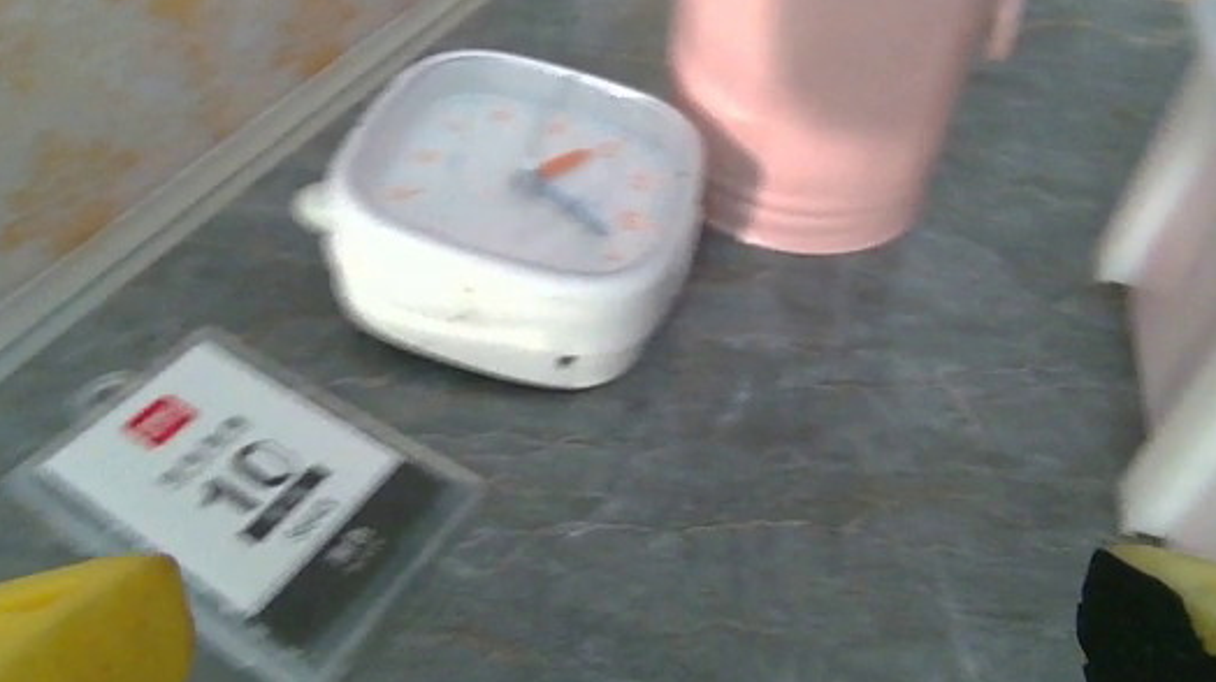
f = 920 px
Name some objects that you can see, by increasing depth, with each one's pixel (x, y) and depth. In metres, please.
- red object: [161, 421]; 0.210 m
- white alarm clock: [518, 219]; 0.233 m

